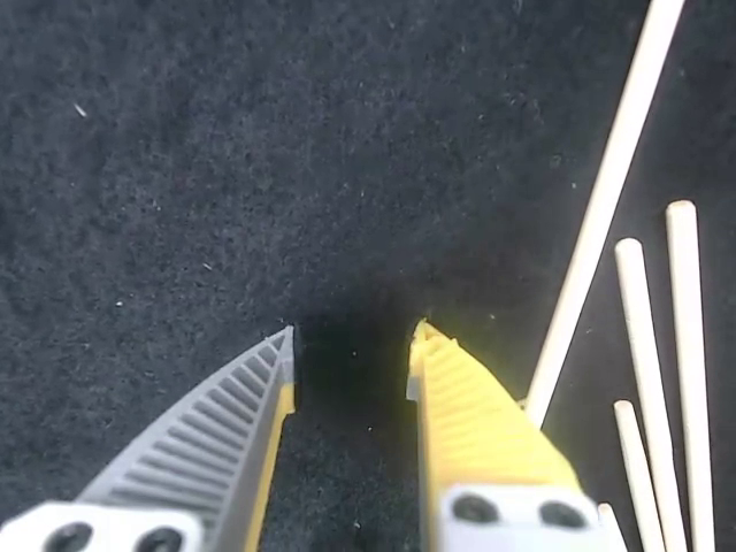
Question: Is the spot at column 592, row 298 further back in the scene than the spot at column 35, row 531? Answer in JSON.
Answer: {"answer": true}

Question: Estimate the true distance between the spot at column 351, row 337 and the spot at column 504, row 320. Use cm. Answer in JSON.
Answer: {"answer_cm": 3.9}

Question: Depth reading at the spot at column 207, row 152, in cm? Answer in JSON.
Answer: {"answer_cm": 11.6}

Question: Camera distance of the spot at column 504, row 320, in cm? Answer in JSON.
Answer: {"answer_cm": 13.1}

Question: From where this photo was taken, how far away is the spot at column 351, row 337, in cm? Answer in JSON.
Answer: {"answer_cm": 13.1}

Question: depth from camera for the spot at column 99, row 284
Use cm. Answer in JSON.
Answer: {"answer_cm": 12.5}

